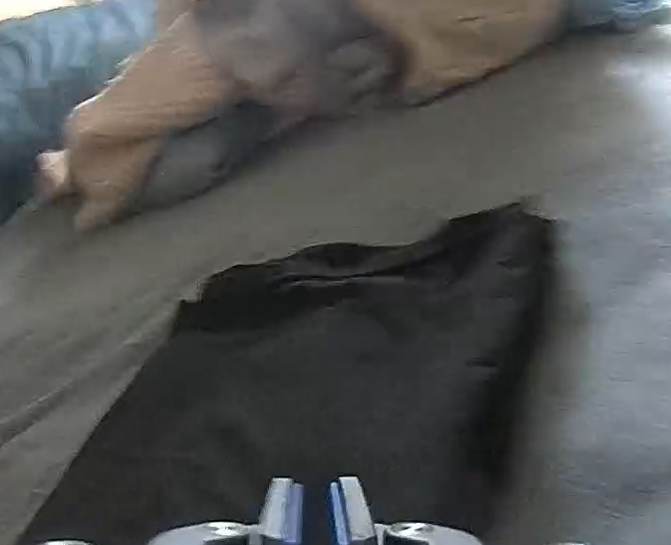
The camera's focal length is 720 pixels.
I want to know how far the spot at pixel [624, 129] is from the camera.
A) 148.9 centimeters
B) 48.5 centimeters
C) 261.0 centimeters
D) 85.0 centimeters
B
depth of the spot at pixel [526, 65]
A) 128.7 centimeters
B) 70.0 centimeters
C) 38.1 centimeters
B
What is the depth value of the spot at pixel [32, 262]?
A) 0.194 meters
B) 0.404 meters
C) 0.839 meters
C
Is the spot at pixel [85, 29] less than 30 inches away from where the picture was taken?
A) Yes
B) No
B
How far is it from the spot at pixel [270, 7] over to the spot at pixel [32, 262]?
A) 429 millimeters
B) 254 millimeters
A
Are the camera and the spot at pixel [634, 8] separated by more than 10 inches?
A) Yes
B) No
A
